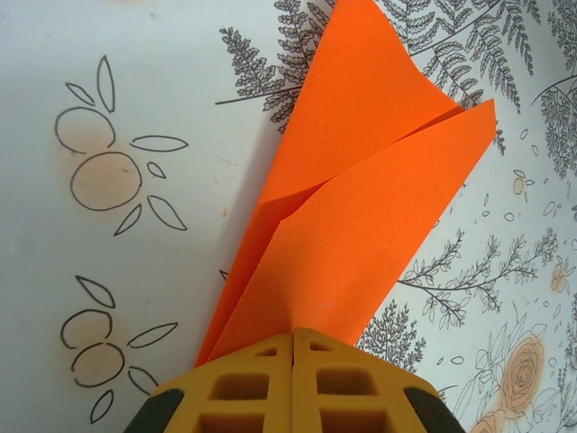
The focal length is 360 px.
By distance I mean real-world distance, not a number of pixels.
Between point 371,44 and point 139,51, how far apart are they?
58mm

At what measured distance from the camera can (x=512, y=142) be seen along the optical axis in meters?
0.144

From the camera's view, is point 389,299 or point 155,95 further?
point 389,299

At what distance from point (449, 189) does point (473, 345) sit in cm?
7.0

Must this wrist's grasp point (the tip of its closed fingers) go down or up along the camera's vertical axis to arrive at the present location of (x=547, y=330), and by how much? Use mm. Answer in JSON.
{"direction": "down", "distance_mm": 23}

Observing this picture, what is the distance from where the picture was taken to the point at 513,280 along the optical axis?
15.5 cm

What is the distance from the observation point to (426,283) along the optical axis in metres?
0.123

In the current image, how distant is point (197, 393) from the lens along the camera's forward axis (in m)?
0.063

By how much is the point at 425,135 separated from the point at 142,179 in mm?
81

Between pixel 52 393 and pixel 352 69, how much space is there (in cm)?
9.7

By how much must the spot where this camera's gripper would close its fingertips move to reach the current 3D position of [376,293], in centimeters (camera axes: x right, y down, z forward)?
(2.6, -1.2, 1.3)

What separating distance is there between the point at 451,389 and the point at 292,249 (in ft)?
0.332

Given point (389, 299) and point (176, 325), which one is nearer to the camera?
point (176, 325)

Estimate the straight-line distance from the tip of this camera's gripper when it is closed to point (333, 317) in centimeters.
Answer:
1.4

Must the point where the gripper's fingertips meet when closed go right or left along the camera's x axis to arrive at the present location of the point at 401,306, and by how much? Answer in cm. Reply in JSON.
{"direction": "right", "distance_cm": 3.7}

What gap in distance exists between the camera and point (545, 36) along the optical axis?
0.149m

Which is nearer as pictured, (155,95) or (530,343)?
(155,95)

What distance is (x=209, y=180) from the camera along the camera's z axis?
7.9cm

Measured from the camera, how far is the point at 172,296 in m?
0.078

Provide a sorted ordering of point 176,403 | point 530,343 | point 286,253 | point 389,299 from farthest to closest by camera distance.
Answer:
point 530,343
point 389,299
point 286,253
point 176,403

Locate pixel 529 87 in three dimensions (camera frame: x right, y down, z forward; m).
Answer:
(0.102, -0.054, 0.146)

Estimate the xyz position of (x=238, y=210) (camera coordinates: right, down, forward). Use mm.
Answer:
(-11, -1, 84)

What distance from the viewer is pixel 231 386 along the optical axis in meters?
0.073

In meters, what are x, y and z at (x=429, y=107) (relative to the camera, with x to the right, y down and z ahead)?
(0.045, -0.034, 0.110)

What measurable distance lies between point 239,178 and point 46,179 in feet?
0.125

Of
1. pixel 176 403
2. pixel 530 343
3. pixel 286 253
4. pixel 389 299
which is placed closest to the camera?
pixel 176 403

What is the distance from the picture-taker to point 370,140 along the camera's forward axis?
97mm
